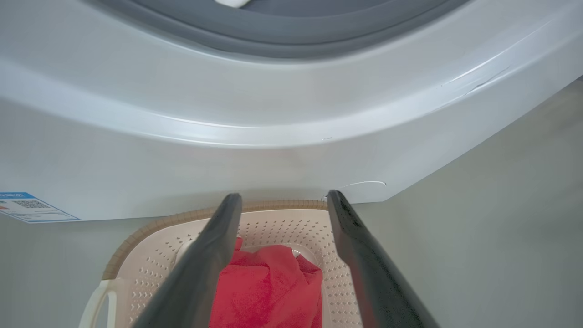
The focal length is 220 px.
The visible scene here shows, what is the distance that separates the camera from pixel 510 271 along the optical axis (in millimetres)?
462

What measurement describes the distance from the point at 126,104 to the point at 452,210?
62.6cm

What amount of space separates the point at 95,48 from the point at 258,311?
282 millimetres

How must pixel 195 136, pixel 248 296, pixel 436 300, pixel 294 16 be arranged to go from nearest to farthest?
pixel 294 16 < pixel 195 136 < pixel 248 296 < pixel 436 300

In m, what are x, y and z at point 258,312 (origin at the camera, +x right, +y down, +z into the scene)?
(-0.038, 0.177, 0.251)

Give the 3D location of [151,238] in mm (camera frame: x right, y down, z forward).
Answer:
(-149, 85, 232)

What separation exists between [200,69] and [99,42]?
0.184 feet

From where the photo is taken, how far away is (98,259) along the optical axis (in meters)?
0.312

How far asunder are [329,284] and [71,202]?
35.9cm

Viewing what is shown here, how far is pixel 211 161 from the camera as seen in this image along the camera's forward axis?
223mm

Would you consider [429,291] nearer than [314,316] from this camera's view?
No

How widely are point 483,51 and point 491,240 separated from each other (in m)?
0.522

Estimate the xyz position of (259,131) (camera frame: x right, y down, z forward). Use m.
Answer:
(-0.030, -0.025, 0.206)

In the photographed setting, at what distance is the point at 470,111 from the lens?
0.227 m

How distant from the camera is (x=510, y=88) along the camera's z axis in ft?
0.656

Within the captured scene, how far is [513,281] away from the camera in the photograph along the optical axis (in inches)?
17.73

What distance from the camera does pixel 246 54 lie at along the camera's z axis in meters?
0.148

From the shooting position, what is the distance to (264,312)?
25.1 cm

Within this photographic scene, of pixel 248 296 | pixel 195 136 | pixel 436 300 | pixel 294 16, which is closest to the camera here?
pixel 294 16

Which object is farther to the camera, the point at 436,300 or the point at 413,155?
the point at 436,300

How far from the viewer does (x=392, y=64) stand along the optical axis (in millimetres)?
177

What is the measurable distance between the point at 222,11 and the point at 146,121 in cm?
10.0

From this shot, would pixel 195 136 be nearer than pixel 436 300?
Yes
